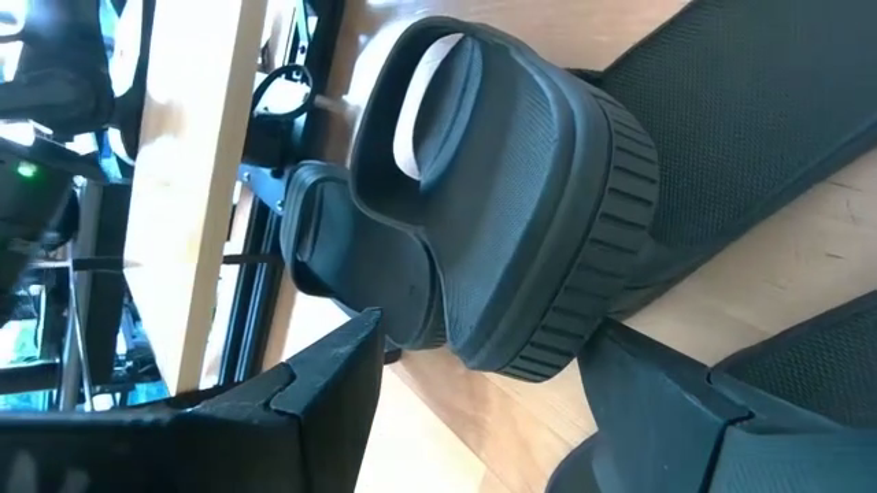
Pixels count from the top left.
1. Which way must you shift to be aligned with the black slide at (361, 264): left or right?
Left.
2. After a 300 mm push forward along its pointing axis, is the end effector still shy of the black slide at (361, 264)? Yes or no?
No.
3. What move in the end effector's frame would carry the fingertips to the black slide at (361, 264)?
69 mm to the left, then 61 mm down, then 196 mm forward.
